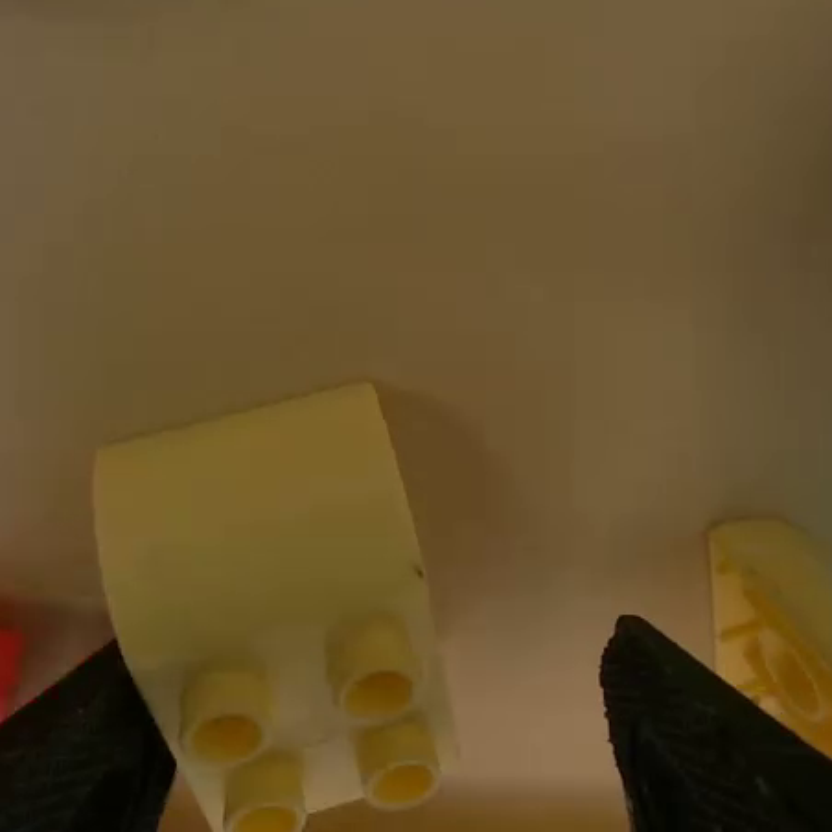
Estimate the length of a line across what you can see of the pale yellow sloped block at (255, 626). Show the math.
Real size ≈ 3.1 cm
Edge pixels: (125, 659), (427, 583)
Apparent size = sqrt((427 - 125)^2 + (659 - 583)^2) = 311 px
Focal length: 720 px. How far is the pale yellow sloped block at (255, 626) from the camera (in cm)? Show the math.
Distance from the camera = focal length * real size / apparent size = 720 * 3.1 / 311 = 7.2 cm
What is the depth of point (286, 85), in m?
0.07
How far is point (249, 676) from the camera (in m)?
0.07
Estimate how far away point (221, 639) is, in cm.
7.0
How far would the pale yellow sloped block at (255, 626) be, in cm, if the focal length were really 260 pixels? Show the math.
Distance from the camera = focal length * real size / apparent size = 260 * 3.1 / 311 = 2.6 cm
